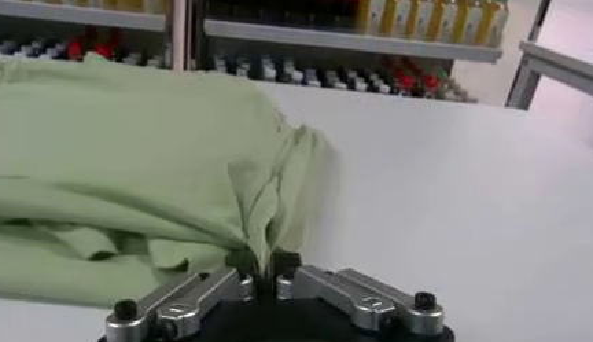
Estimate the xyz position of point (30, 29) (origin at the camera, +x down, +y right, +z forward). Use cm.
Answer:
(-45.0, -84.7, 140.2)

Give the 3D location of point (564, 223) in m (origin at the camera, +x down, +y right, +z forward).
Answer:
(0.036, 0.186, 0.317)

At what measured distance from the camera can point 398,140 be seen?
0.420 meters

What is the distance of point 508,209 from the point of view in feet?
1.072

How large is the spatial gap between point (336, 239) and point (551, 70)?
1.062 m

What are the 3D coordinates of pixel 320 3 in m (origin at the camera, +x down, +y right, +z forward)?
(-0.471, 0.066, 1.288)

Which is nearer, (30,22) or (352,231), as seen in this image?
(352,231)

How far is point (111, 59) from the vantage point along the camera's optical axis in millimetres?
1248

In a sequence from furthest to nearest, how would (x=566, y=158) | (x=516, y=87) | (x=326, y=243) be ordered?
(x=516, y=87) > (x=566, y=158) > (x=326, y=243)

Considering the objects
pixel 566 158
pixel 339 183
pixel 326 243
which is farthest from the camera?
pixel 566 158

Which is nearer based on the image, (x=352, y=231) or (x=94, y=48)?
(x=352, y=231)

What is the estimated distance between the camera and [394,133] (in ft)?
1.425

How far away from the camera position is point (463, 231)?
11.44 inches

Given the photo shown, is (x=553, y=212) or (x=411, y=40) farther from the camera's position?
(x=411, y=40)

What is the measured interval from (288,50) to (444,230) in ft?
4.307

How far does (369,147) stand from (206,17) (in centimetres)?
97.5

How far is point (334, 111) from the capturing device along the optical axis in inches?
18.66

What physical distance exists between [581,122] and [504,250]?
2.256 m

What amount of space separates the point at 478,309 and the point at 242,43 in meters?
1.378

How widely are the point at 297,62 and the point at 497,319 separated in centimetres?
138.3

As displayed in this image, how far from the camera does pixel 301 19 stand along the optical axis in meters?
1.306

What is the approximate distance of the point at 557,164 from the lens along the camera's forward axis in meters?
0.414

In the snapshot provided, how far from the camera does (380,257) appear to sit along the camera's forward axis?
25.4cm
